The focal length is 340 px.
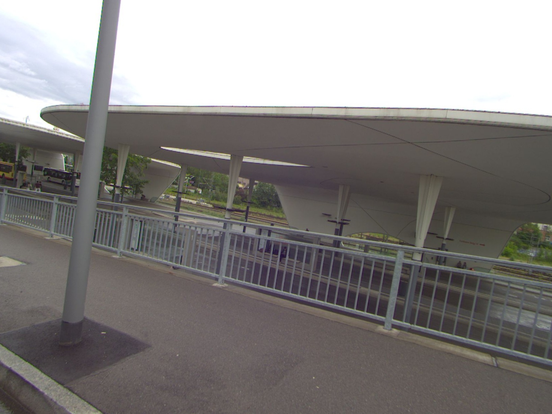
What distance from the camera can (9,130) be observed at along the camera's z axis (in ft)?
99.4

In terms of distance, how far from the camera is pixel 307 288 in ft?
69.6

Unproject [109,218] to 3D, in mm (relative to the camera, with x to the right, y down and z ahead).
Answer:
(-18016, 1172, 36038)

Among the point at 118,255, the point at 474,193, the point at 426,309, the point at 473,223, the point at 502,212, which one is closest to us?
the point at 118,255

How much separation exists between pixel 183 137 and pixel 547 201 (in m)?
16.5

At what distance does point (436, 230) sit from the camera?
135 feet

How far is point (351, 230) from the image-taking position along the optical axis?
46.1m

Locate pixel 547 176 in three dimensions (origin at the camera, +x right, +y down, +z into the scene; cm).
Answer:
(787, -86, 1034)

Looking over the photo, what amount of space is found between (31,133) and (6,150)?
49226mm

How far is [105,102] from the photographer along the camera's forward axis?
9.00 ft

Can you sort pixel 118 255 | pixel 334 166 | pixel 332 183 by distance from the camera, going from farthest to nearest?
pixel 332 183
pixel 334 166
pixel 118 255

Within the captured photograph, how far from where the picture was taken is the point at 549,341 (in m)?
18.3

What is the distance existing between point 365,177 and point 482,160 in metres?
7.79

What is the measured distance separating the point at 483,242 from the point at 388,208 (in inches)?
421

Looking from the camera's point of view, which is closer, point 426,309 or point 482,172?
point 482,172

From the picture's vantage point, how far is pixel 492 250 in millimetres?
38606

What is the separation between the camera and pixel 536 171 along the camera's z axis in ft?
33.0

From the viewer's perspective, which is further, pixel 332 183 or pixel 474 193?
pixel 332 183

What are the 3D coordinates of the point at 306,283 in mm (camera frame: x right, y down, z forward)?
(2004, 4894, 22531)

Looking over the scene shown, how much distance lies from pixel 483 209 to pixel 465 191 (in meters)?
14.9

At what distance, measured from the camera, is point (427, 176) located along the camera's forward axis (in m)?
13.4

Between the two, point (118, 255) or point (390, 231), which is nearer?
point (118, 255)

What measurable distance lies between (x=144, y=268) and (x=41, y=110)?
10.5 meters
